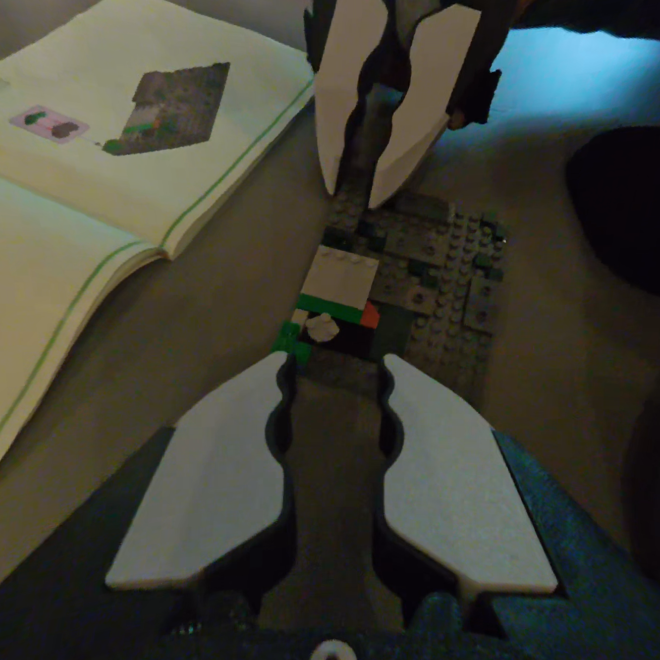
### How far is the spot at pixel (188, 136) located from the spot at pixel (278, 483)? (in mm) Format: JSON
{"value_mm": 245}

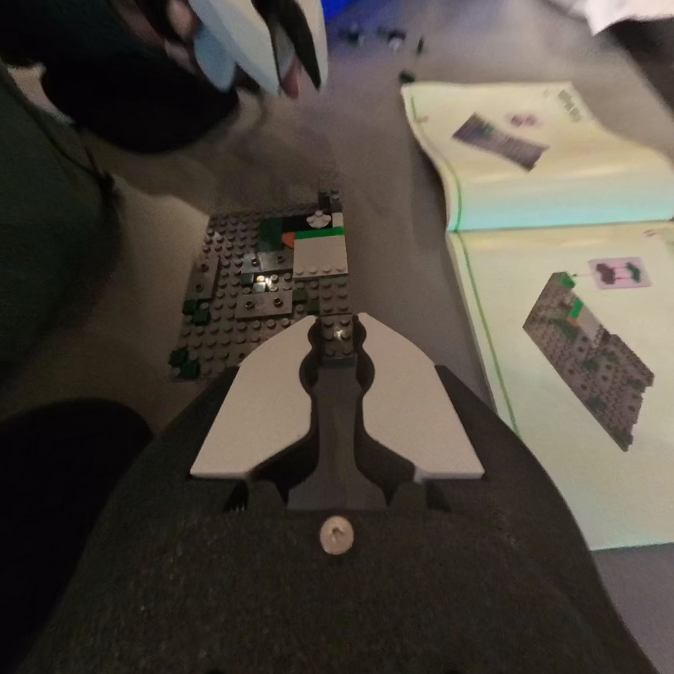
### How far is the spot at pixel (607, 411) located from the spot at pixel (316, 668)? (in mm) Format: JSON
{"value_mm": 201}

